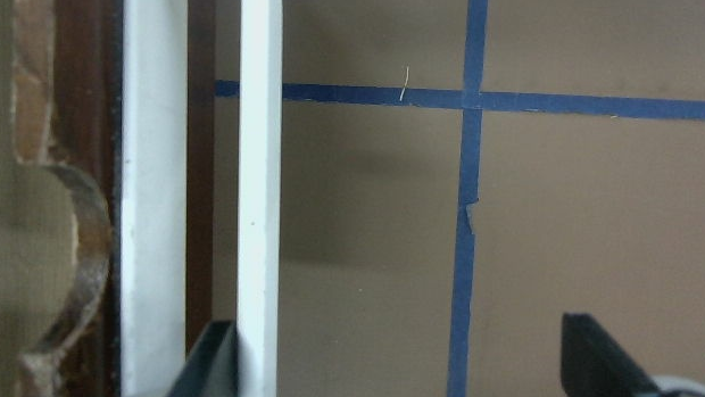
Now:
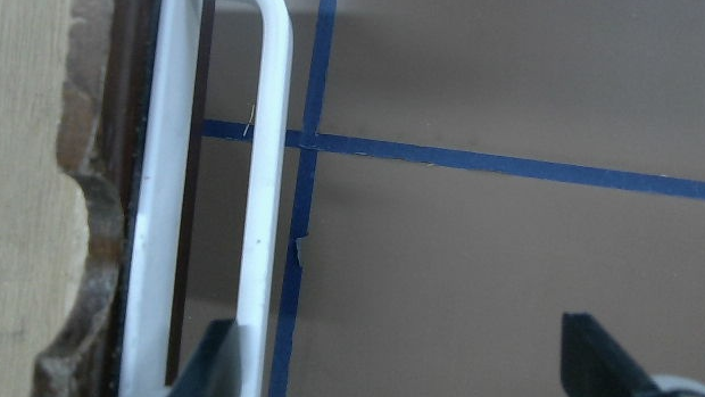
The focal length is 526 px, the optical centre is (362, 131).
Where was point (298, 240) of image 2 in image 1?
[468, 206]
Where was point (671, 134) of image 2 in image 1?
out of view
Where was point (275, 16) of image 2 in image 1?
moved
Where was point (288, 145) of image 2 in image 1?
[447, 107]
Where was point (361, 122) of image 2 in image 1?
[529, 75]
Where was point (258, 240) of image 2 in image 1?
moved
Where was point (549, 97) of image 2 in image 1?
out of view
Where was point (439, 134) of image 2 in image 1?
[621, 82]
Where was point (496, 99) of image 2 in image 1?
[688, 36]
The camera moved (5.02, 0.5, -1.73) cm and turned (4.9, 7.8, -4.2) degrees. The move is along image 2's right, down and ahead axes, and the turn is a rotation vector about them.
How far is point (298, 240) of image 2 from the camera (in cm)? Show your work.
Same point in image 1: (468, 206)
Lens distortion: small
With the camera's turn undone = (468, 206) rotated by (-4.9, -7.8, 4.2) degrees = (389, 256)
Parallax in x = 389 - 298 = 91 px
Pixels from centre = 389 - 362 = 27 px
Depth = (focal length * move right - pixels from centre * move ahead) / parallax = (526 * 5.02 - 27 * (-1.73)) / 91 = (2640.52 - (-46.71)) / 91 = 2687.23 / 91 = 29.5 cm
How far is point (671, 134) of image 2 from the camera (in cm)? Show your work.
Same point in image 1: out of view, so can't triangulate
Estimated depth ~ 28.9 cm
